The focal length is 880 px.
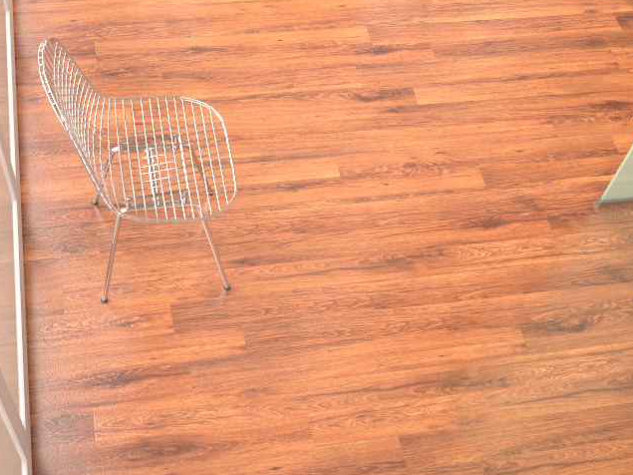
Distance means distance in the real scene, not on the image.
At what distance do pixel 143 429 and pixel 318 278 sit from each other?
2.86 feet

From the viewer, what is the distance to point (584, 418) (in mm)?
3039

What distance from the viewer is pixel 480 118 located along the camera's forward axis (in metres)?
3.87

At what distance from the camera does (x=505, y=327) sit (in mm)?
3234

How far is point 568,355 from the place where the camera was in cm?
319

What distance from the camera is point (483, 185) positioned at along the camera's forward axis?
3.64 metres

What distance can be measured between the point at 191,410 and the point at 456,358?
0.96 m

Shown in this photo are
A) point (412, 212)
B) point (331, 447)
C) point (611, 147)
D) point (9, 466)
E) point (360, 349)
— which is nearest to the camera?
point (9, 466)

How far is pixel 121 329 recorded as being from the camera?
305cm

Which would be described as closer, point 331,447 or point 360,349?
point 331,447

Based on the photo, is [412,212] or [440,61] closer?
[412,212]

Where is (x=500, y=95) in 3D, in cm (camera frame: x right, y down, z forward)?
(80, -61, 397)

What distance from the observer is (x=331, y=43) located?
406cm

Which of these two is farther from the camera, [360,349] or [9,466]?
[360,349]

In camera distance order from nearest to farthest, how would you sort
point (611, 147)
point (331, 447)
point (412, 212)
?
point (331, 447), point (412, 212), point (611, 147)

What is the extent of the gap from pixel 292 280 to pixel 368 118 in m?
0.91

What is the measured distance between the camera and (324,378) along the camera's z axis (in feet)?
9.91

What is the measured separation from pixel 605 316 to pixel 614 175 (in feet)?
1.91

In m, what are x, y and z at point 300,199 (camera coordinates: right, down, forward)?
(-0.06, -0.15, 3.50)

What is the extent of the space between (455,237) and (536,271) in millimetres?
336

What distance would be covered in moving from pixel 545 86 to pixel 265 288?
5.51 ft

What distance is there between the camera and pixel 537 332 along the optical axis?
10.6 ft

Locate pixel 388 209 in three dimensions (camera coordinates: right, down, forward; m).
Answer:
(0.28, -0.11, 3.51)
